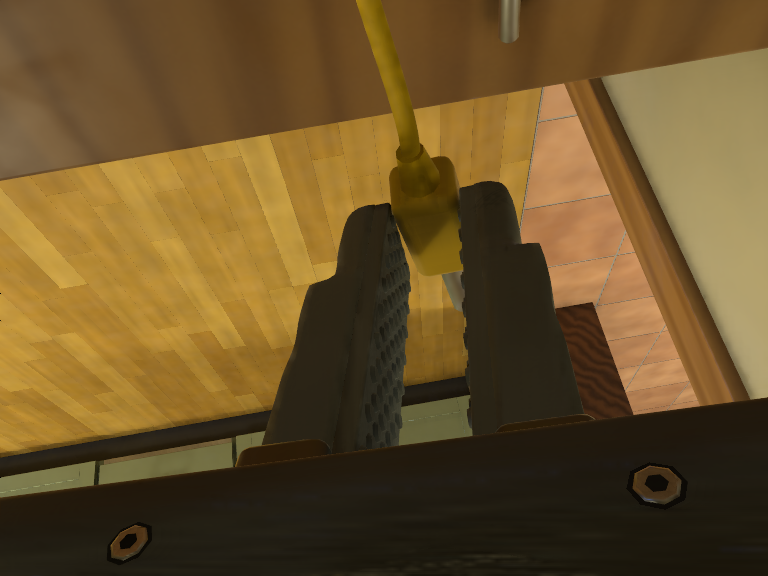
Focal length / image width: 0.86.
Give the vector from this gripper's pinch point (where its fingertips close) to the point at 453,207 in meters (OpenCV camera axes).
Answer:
(0.004, -0.004, -0.010)

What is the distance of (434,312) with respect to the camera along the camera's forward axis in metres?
2.023

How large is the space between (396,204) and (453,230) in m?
0.015

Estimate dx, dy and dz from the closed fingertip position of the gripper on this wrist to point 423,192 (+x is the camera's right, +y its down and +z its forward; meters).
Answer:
(-0.003, -0.008, -0.010)

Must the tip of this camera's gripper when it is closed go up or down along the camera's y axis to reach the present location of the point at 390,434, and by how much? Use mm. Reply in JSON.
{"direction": "down", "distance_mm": 36}

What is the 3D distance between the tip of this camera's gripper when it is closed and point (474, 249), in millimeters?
31

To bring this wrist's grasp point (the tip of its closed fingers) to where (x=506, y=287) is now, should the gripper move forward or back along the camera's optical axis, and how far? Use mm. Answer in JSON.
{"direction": "back", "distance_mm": 44}

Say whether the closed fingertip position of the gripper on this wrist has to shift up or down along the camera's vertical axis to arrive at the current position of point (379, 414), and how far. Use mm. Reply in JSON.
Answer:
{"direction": "down", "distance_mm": 32}

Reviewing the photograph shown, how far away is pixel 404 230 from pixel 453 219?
0.011 meters

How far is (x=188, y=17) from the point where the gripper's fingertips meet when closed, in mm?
100

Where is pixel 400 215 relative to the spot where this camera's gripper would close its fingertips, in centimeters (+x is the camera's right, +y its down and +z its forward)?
(-0.8, -0.3, -0.8)

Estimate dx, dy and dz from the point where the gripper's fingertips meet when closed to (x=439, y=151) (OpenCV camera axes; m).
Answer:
(0.107, -0.277, 1.259)

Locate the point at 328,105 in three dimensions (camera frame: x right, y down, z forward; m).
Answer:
(-0.019, -0.062, 0.224)

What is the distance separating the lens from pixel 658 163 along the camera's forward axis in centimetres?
63.3

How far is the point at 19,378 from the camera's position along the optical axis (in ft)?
6.492

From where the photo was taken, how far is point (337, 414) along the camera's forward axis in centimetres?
9.4

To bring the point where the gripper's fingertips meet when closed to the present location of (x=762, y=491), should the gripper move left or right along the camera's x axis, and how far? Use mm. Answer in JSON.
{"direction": "right", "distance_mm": 19}

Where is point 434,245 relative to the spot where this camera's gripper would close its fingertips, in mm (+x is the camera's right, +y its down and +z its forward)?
(0, 3, 1)

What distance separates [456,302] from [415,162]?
0.062m

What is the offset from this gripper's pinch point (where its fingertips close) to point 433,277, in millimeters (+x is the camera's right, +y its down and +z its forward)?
(126, -16, 1695)
